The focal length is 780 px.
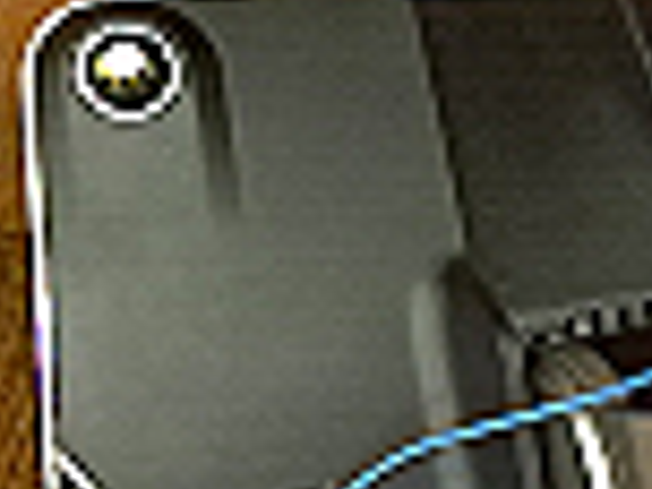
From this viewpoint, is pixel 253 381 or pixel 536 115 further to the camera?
pixel 536 115

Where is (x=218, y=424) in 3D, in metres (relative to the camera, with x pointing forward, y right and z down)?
(0.413, -0.052, 0.091)

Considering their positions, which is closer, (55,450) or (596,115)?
(55,450)

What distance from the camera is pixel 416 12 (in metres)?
0.473

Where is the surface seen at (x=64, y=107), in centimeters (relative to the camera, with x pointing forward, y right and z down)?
(44.0, -13.9, -7.5)

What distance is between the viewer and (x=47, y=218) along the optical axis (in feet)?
1.407

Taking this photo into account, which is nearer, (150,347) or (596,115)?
(150,347)

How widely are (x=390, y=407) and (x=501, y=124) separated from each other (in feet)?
0.672

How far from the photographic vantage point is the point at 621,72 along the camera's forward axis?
53.3cm

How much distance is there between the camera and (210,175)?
44.0 centimetres

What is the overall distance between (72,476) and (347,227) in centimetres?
18.2

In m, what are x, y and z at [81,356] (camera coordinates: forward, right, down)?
(0.418, -0.121, 0.055)

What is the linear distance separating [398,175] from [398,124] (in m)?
0.032

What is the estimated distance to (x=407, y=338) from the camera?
0.425m

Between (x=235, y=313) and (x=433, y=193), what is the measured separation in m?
0.128

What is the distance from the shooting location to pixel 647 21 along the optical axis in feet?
1.748

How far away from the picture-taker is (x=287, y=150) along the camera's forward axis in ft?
1.465

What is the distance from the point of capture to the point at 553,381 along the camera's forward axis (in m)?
0.367

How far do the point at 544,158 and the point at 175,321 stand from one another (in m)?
0.253

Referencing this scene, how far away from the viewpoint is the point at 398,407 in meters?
0.413

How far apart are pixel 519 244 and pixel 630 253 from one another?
80 mm
